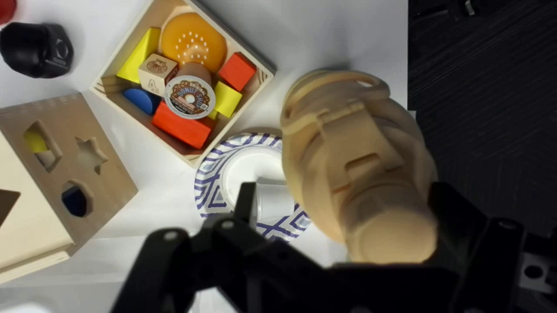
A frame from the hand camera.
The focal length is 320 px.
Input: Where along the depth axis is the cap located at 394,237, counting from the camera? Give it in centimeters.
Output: 13.1 cm
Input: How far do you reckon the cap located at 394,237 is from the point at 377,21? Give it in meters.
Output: 0.301 m
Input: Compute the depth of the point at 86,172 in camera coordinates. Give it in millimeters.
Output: 342 mm
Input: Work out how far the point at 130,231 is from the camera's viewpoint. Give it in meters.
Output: 0.441 m
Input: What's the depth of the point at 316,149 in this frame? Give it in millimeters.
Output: 162 mm
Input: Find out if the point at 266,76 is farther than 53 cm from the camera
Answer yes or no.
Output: No
